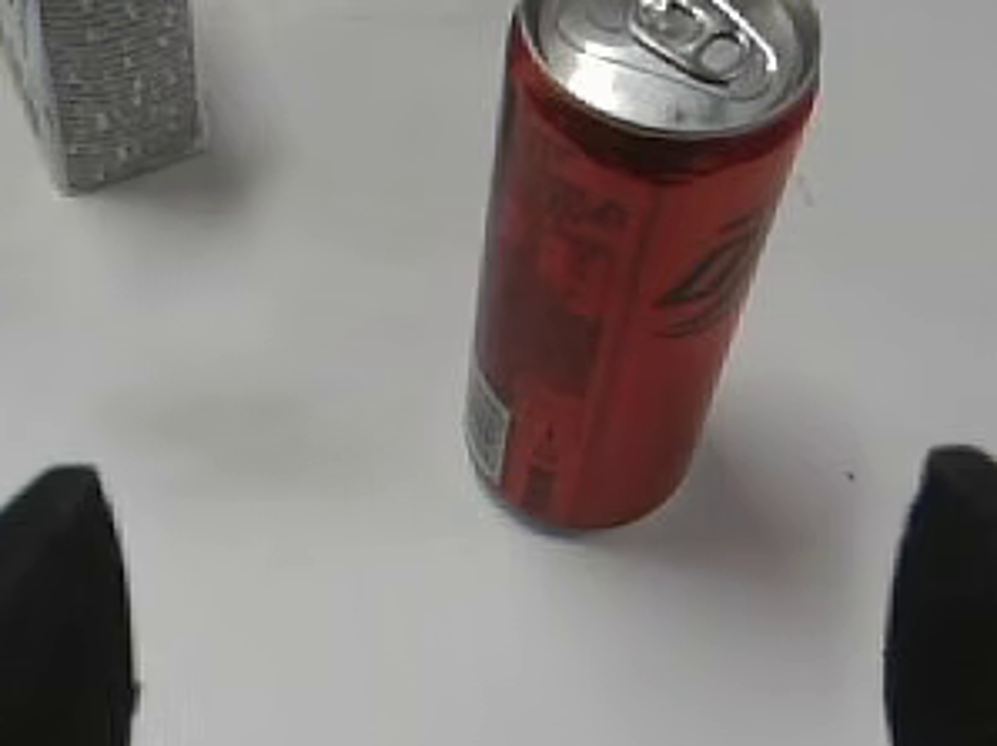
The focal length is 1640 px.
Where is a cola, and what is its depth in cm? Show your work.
Location: (637, 242)
Endpoints: (486, 210), (765, 243)
Span in pixels = √((765 − 486)² + (243 − 210)²) = 281 px
Physical span ≈ 5.2 cm
Distance from the camera = focal length × physical span ÷ span in pixels = 1640 × 5.2 ÷ 281 = 30.3 cm
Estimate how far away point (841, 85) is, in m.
0.48
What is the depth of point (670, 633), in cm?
36.0
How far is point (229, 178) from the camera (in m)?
0.44
